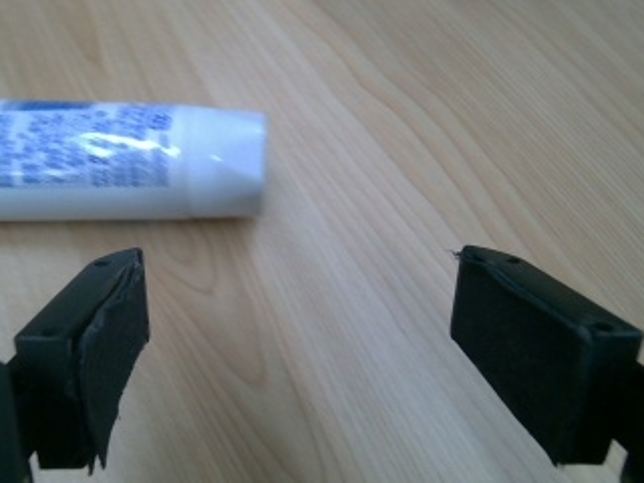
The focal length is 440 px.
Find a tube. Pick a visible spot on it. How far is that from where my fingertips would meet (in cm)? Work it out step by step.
Where the fingertips would meet: pixel (297, 266), depth ~ 11.2 cm
Tube: pixel (53, 153), depth ~ 14.0 cm
Ahead = object depth - fingertip depth = 14.0 - 11.2 = 2.8 cm
Right of the fingertips ~ -7.6 cm
Down from the fingertips ~ -3.4 cm
Distance = sqrt(ahead**2 + right**2 + down**2) = sqrt(2.8**2 + (-7.6)**2 + (-3.4)**2) = 8.8 cm
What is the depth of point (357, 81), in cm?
20.9
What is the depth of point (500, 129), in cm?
20.8
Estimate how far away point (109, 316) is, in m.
0.073
